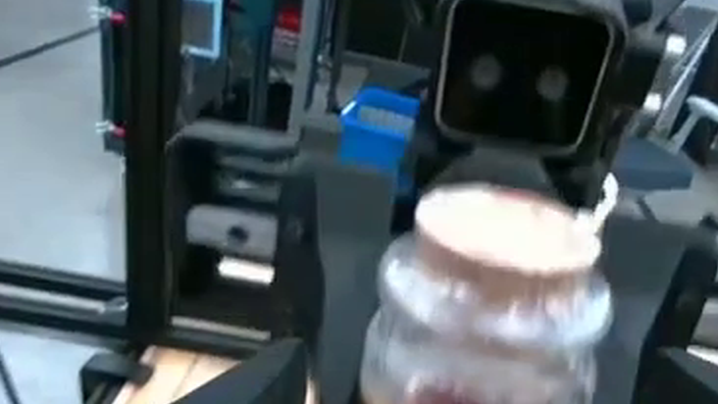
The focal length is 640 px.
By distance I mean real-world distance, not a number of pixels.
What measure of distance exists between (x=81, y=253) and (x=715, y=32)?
4467 millimetres

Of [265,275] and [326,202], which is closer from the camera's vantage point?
[326,202]

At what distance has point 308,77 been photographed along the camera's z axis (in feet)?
8.48

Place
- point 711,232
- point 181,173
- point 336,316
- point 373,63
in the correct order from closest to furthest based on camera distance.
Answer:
1. point 336,316
2. point 711,232
3. point 181,173
4. point 373,63

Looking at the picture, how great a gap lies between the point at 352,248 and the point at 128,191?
488 millimetres

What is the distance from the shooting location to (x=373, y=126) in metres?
2.14

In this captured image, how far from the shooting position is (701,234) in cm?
14.7

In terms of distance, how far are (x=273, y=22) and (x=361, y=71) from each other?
1179mm

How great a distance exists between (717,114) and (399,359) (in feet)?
10.00

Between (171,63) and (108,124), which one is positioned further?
(108,124)

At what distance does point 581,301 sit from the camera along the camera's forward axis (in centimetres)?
9.0

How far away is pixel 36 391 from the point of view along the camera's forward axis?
56.34 inches

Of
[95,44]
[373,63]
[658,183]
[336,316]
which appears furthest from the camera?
[95,44]

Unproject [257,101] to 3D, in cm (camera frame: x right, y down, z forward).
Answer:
(-40.2, -40.1, 267.6)

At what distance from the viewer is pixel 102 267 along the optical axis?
2126mm

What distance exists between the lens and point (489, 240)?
0.305 feet

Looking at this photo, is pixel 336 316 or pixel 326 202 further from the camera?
pixel 326 202

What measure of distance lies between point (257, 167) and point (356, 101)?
7.118ft

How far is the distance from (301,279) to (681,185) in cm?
283.4

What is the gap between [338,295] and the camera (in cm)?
13.2

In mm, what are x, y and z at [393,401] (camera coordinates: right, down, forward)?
(5, 30, 94)

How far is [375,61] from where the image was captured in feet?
11.71

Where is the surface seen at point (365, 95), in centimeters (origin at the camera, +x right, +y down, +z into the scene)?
(3.1, -39.1, 241.9)
